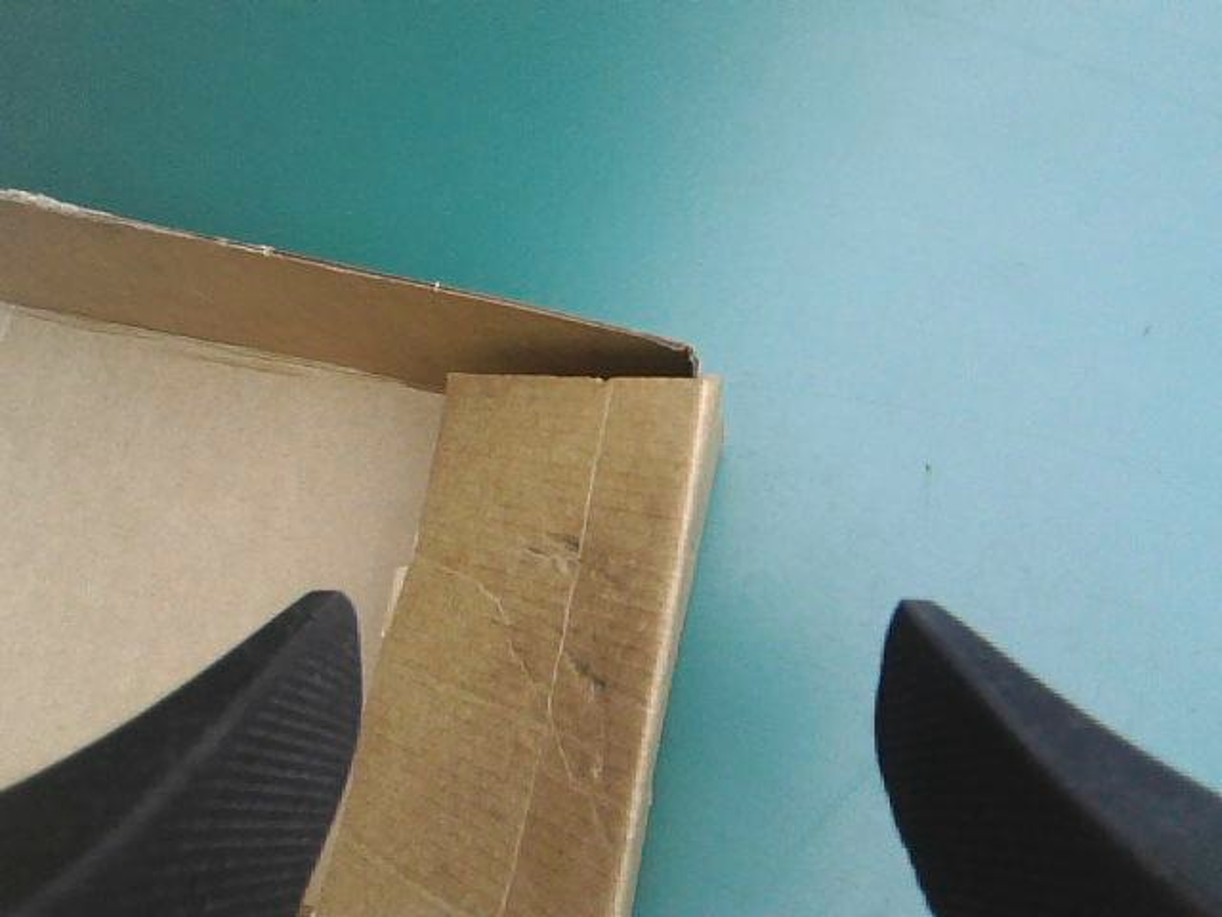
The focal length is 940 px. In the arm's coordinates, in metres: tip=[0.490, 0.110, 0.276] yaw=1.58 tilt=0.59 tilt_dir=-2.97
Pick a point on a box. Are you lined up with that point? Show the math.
Box: pixel (193, 518)
Where the gripper would land: (658, 648)
Offset right in the image ≈ -0.172 m
Offset up in the image ≈ 0.040 m
Image right, in the arm's axes = (cos(yaw), sin(yaw)) = (cos(1.58), sin(1.58)) = (-0.009, 1.000)
Image up, in the arm's axes = (-sin(yaw), cos(yaw)) = (-1.000, -0.009)
Move = offset right × image right + offset up × image up = -0.172 × (-0.009, 1.000) + 0.040 × (-1.000, -0.009) = (-0.038, -0.172) m
Goal = tip + move = (0.490, 0.110) + (-0.038, -0.172) = (0.452, -0.062) m
Distance to move = √((-0.038)² + (-0.172)²) = 0.176 m
Lined up (within 0.02 m)? 0.176 ≥ 0.02, so no
